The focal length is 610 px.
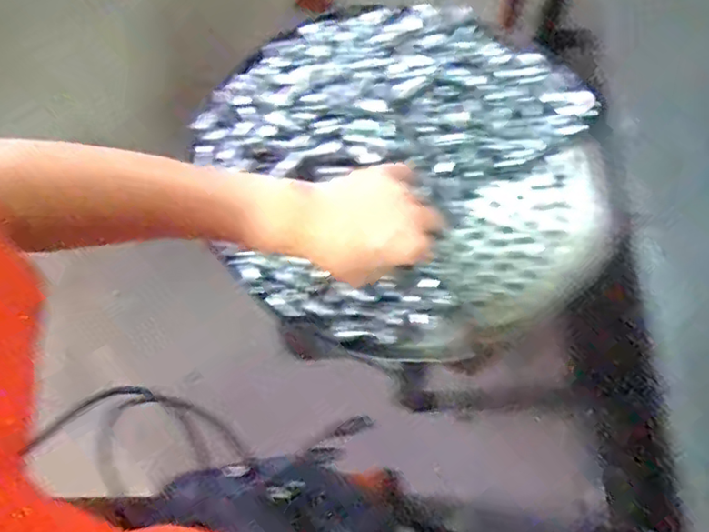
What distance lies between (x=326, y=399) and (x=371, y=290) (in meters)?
0.10

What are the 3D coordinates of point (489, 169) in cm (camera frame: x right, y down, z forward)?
(12.9, -9.2, 58.9)

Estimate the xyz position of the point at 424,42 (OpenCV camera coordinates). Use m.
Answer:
(0.066, -0.210, 0.577)

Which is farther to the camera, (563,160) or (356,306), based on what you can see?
(563,160)

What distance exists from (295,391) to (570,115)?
0.37 metres

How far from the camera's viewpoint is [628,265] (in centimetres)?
52.8

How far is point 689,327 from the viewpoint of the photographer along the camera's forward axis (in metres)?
0.50

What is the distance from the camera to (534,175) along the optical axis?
0.60 meters

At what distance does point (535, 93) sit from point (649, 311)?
0.24 m

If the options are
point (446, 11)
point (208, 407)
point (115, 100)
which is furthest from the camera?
point (115, 100)

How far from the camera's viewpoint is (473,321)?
0.50 meters

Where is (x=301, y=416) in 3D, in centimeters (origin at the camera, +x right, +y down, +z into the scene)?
(-4.5, 12.7, 51.9)

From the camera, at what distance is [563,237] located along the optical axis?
1.852 feet

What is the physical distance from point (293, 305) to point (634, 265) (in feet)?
0.96

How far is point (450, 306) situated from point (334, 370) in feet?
0.37

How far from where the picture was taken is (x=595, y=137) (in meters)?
0.60

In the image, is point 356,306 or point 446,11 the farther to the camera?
point 446,11

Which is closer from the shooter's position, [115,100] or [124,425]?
[124,425]

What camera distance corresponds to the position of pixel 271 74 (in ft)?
1.91

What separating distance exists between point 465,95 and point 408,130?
0.268 ft

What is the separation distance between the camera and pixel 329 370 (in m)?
0.52

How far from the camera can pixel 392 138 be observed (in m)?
0.53

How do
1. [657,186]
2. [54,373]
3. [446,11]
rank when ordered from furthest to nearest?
[446,11], [657,186], [54,373]
